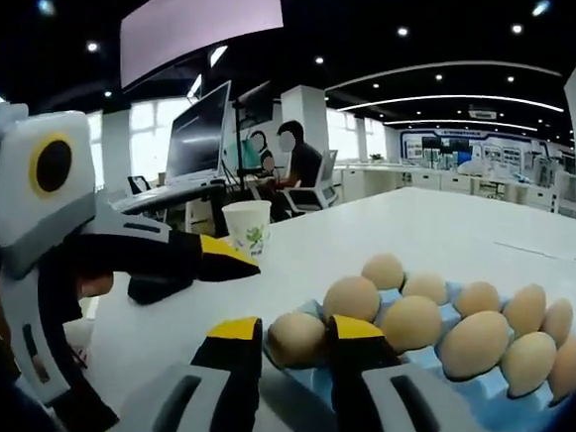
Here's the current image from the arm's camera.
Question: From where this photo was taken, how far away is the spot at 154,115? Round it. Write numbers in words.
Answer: Three hundred thirty-two centimetres.

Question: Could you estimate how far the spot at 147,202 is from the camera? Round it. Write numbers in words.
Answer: Thirty-three centimetres.

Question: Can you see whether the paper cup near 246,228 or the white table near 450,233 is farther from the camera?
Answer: The white table.

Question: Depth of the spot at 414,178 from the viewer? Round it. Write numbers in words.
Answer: Two hundred twenty-nine centimetres.

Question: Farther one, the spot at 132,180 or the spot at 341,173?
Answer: The spot at 341,173.

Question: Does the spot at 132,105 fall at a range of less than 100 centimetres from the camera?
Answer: No.

